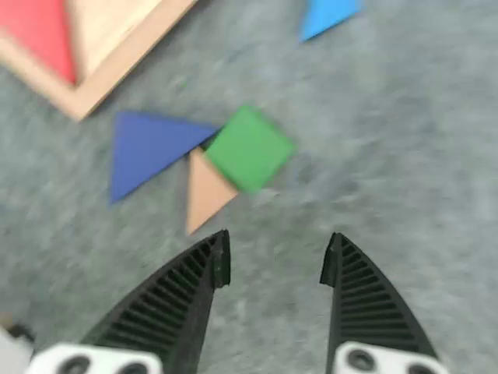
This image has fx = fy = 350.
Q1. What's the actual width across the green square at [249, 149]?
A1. Close to 0.039 m.

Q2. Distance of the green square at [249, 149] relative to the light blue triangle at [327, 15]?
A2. That's roughly 0.078 m.

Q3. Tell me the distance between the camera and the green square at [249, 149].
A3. Estimated at 0.189 m.

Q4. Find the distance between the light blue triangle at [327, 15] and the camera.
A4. 0.181 m or so.

